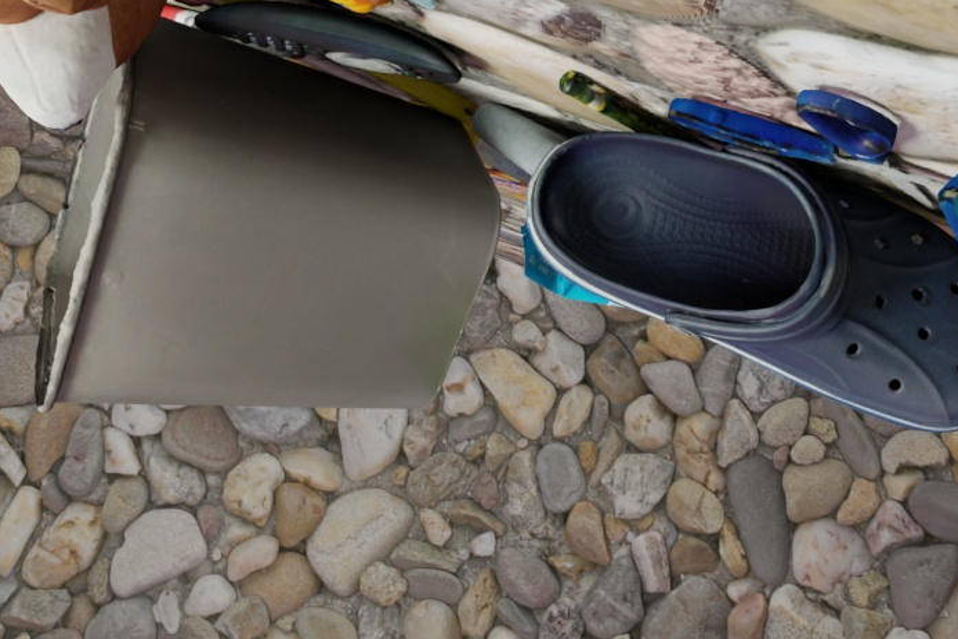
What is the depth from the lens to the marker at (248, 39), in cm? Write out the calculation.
Edge pixels: (163, 7), (307, 53)
Actual size parallel to the image plane ≈ 9.7 cm
Size in the image = √((307 - 163)² + (53 - 7)²) = 151 px
Focal length ≈ 1270 px
Distance = focal length × actual size / size in the image = 1270 × 9.7 / 151 = 81.6 cm
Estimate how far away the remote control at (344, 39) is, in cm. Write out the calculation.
Edge pixels: (194, 17), (457, 64)
Actual size parallel to the image plane ≈ 13.7 cm
Size in the image = √((457 - 194)² + (64 - 17)²) = 267 px
Distance = focal length × actual size / size in the image = 1270 × 13.7 / 267 = 65.2 cm
